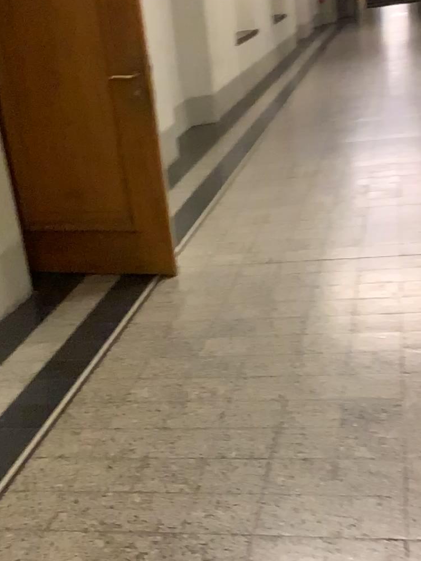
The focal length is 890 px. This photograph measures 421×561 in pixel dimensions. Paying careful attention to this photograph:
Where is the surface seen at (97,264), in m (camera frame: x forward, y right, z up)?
(4.78, -0.61, 0.08)

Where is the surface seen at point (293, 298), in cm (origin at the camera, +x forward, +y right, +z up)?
(406, 38, -8)

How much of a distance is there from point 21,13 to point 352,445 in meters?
2.85

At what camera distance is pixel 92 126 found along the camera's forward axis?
177 inches

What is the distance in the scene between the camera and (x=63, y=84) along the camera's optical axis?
14.7ft

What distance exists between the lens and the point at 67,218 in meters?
4.73

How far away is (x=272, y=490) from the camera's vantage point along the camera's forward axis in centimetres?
256

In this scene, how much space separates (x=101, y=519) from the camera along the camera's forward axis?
2503 millimetres

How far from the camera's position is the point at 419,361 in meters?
3.28

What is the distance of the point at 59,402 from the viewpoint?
3.26 m

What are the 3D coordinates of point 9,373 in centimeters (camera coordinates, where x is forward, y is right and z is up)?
(360, -82, -38)

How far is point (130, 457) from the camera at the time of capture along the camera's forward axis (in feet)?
9.27

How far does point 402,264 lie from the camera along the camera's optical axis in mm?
4320
